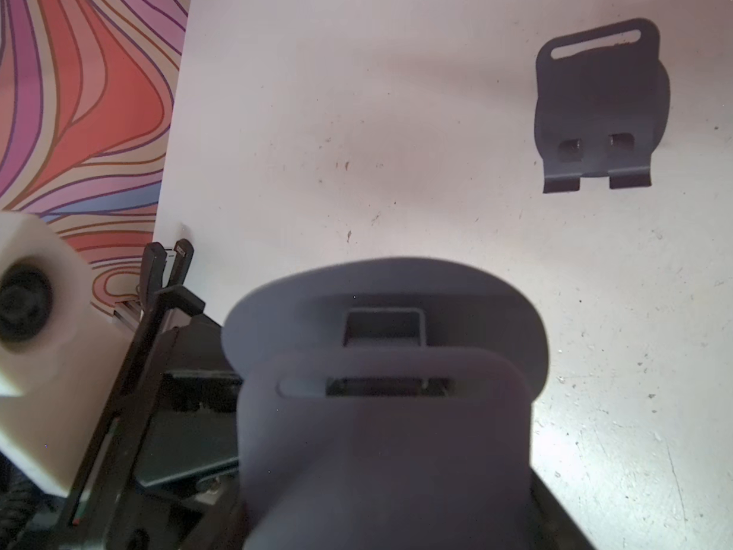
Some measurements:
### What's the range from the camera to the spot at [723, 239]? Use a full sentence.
In camera coordinates, the spot at [723, 239] has a depth of 9.2in.

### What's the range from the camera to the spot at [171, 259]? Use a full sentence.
In camera coordinates, the spot at [171, 259] has a depth of 21.0in.

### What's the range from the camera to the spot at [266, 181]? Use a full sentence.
In camera coordinates, the spot at [266, 181] has a depth of 17.9in.

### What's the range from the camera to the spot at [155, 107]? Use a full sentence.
In camera coordinates, the spot at [155, 107] has a depth of 23.1in.

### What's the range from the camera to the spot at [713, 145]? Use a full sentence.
In camera coordinates, the spot at [713, 145] has a depth of 9.2in.

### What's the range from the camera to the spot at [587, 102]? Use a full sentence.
In camera coordinates, the spot at [587, 102] has a depth of 8.7in.

